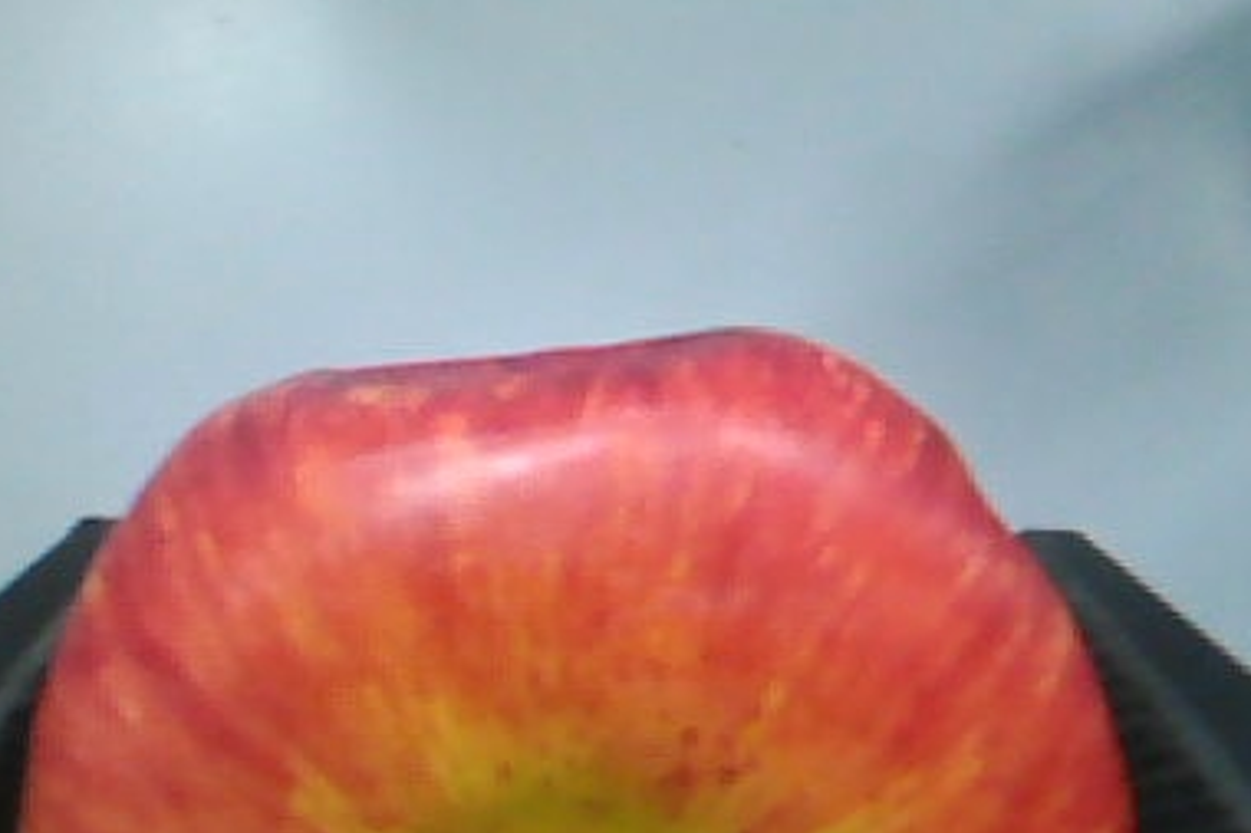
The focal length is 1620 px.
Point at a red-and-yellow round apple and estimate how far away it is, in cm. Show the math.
Position in the image: (574, 749)
Opposite edges: (44, 704), (1101, 704)
Size in pixels = 1101 - 44 = 1057 px
Real size ≈ 6.1 cm
Depth = focal length × real size / size in pixels = 1620 × 6.1 / 1057 = 9.3 cm
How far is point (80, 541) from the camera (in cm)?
11.6
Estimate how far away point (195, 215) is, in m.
1.28
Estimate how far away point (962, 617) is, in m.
0.09
